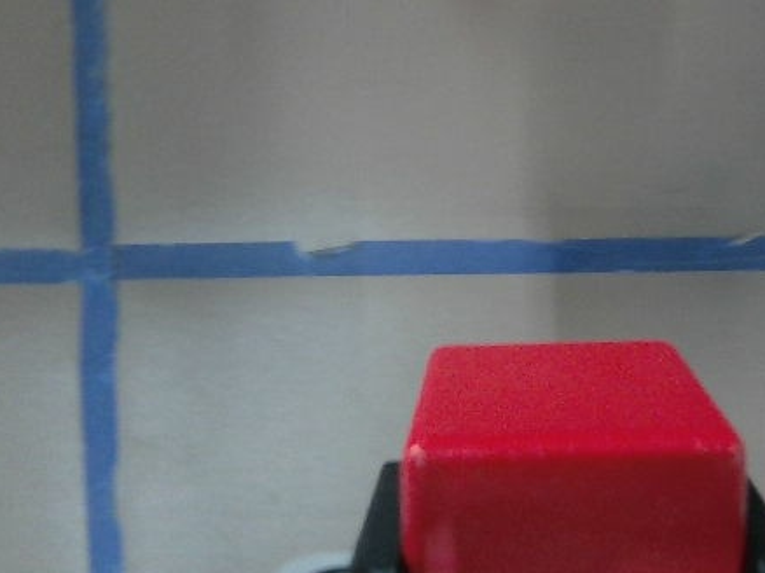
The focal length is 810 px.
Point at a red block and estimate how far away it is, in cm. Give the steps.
Pixel: (573, 479)
Opposite edges: (402, 485), (744, 485)
Size in the image = 744 − 402 = 342 px
Real size ≈ 5.0 cm
Distance from the camera = focal length × real size ÷ size in the image = 810 × 5.0 ÷ 342 = 11.8 cm
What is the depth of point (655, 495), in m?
0.119
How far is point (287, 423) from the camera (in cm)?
23.3
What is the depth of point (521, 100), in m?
0.224
